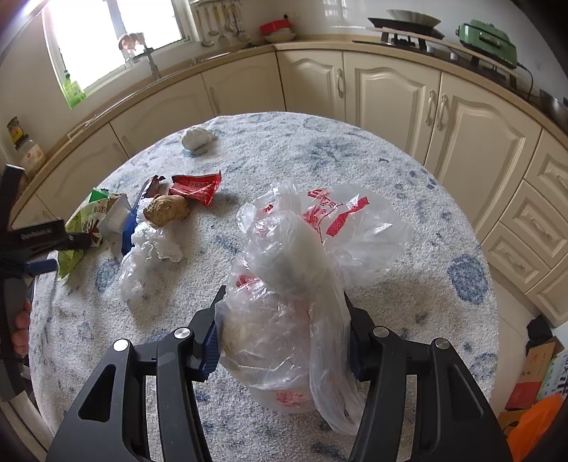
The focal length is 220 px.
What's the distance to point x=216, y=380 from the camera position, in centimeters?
It's roughly 10.0 centimeters from the lens.
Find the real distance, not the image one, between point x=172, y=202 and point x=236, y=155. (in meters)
approx 0.103 meters
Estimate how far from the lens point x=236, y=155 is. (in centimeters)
It's about 23.8 centimeters away.
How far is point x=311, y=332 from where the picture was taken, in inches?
I'd say 3.0 inches.
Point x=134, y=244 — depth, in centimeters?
I'd say 14.9 centimeters.
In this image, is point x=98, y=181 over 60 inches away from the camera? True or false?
False.
